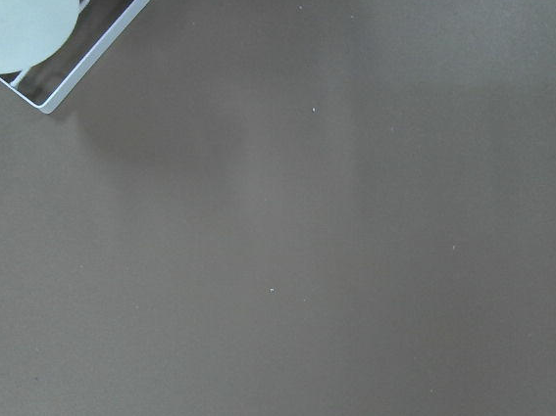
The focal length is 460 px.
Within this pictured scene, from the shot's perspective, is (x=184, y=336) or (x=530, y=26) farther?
(x=530, y=26)

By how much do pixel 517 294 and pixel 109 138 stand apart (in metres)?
0.315

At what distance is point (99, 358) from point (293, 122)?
0.697ft

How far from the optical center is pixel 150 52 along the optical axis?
32.4cm

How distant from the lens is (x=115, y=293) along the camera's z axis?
0.309 m

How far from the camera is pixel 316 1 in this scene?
0.341 metres

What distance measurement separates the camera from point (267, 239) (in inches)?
12.72

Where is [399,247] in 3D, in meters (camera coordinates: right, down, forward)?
(0.088, 0.028, 0.333)

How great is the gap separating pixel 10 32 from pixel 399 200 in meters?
0.261

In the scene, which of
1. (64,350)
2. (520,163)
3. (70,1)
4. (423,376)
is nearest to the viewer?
(70,1)

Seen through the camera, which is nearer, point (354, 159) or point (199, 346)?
point (199, 346)

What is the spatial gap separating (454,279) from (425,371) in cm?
6.9

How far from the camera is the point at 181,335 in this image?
12.27 inches

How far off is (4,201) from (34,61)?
0.118 m

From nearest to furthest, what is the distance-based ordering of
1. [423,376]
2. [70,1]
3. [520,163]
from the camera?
[70,1]
[423,376]
[520,163]

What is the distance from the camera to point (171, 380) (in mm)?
308

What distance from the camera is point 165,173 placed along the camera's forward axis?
1.047 ft

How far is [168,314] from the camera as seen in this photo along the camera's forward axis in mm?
312

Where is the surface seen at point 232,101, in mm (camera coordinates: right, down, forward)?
(-33, -77, 328)

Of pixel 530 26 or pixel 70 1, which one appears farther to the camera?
pixel 530 26

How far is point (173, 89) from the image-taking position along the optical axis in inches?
12.77

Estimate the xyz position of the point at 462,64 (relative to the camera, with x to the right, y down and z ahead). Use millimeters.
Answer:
(139, -109, 349)

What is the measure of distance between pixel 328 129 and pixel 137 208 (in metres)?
0.147
